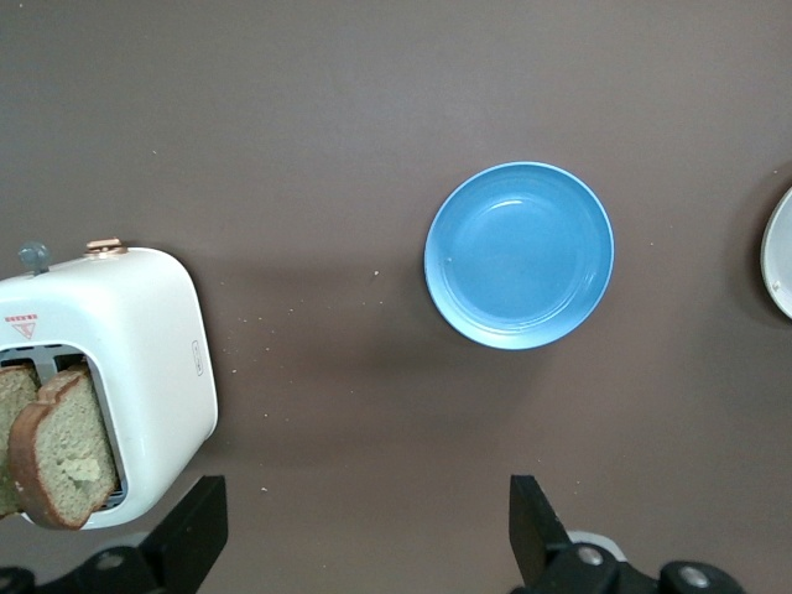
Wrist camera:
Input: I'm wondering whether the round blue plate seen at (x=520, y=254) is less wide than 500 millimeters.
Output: yep
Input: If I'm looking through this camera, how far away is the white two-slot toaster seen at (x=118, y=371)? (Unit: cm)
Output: It's about 38 centimeters away.
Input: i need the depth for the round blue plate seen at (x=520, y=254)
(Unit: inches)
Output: About 20 inches from the camera.
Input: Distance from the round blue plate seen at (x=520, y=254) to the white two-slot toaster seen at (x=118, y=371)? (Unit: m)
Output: Roughly 0.39 meters.
